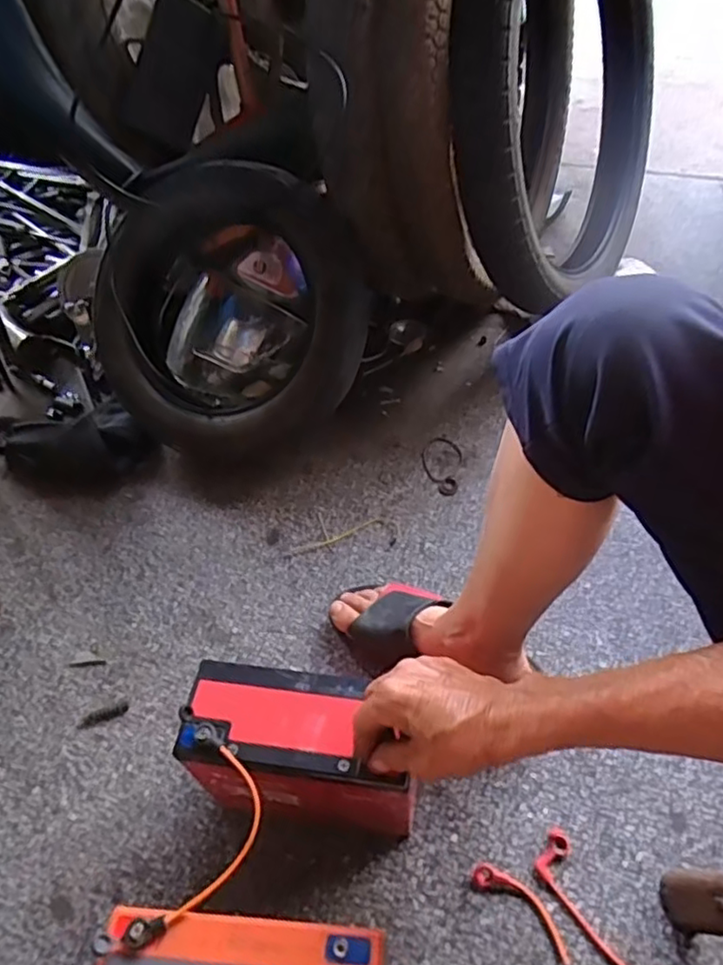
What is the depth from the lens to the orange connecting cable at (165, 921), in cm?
44.1
